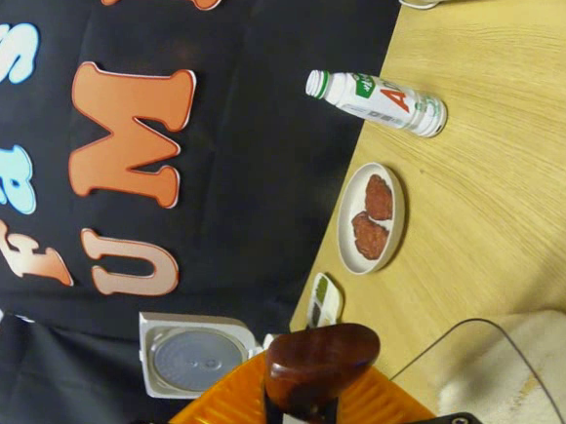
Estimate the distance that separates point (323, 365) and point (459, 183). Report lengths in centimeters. 33.6 centimeters
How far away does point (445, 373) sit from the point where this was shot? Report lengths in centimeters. 28.1 centimeters
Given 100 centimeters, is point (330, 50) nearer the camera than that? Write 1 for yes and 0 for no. 1
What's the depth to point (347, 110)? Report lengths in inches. 14.3 inches
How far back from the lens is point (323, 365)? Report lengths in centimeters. 7.9 centimeters
